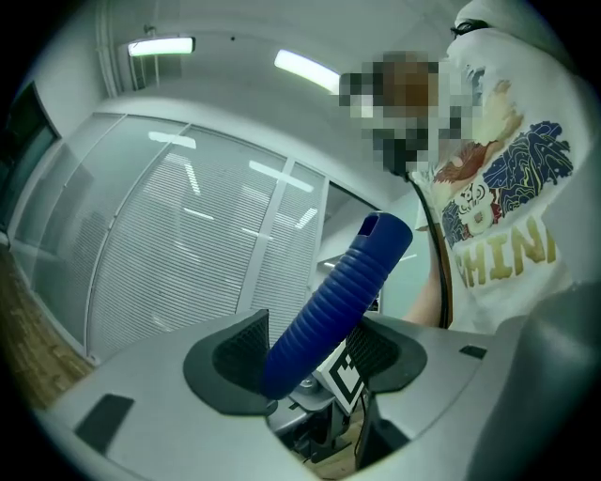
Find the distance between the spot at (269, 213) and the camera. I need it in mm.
1170 mm

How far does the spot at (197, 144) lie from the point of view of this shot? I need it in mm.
1047 mm

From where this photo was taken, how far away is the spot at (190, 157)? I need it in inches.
38.9 in

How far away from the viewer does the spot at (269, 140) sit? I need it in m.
1.402 m

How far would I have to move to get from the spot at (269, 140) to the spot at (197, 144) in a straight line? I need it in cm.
77.6 cm

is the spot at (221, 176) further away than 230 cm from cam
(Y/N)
N

